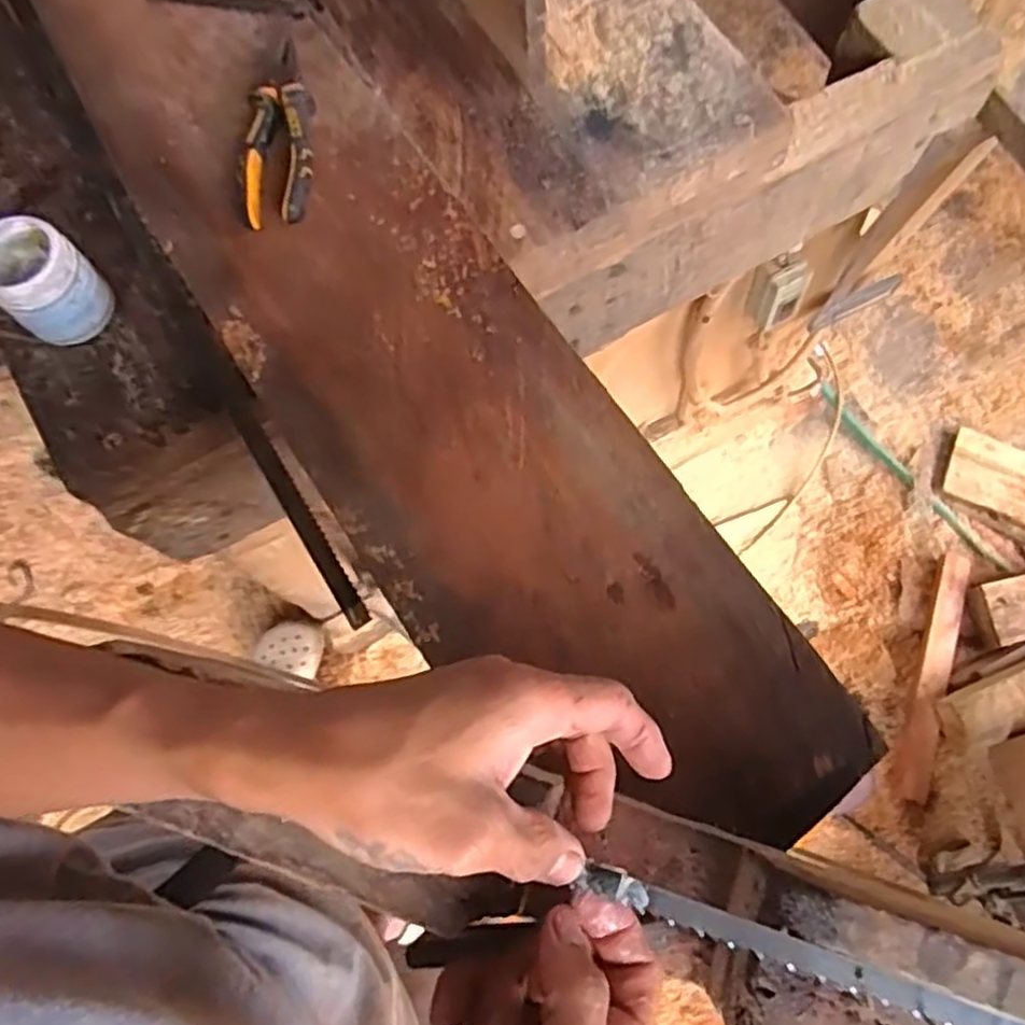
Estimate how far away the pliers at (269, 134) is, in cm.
58.6
